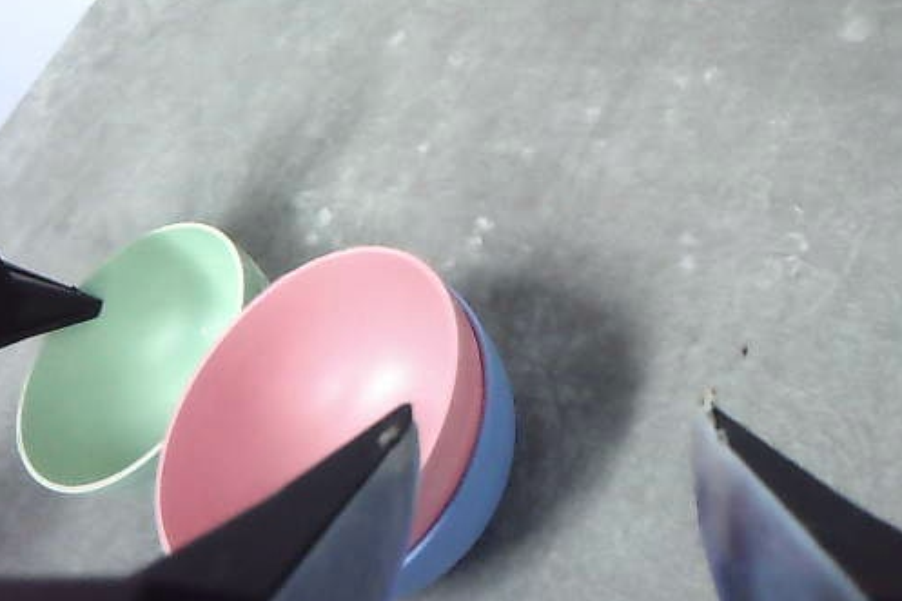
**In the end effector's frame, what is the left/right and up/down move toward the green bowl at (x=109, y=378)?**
25.5 centimetres to the left; 15.7 centimetres down

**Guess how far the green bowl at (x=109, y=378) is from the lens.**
47.0 centimetres

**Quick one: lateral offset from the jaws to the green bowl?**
25.5 centimetres to the left

